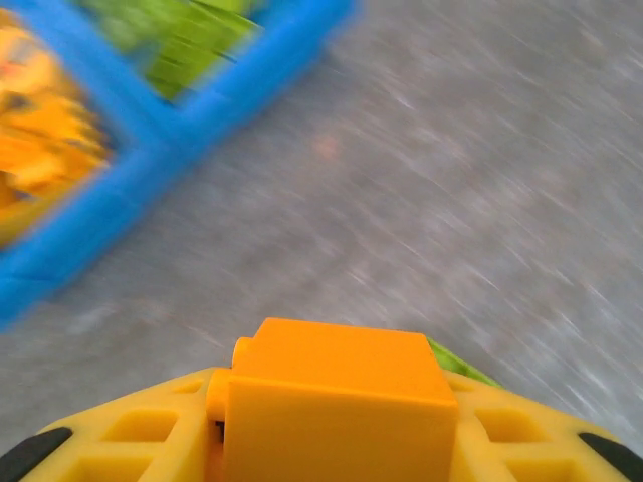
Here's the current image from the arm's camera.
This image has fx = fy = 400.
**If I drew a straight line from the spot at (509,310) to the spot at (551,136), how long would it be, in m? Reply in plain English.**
The estimated distance from the spot at (551,136) to the spot at (509,310) is 0.119 meters.

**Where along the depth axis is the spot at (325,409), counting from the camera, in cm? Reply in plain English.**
The spot at (325,409) sits 6.4 centimeters from the camera.

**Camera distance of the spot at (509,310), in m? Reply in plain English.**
The spot at (509,310) is at a depth of 0.232 meters.

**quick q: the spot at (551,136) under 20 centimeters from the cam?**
Nope.

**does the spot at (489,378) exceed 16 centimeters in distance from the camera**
Yep.

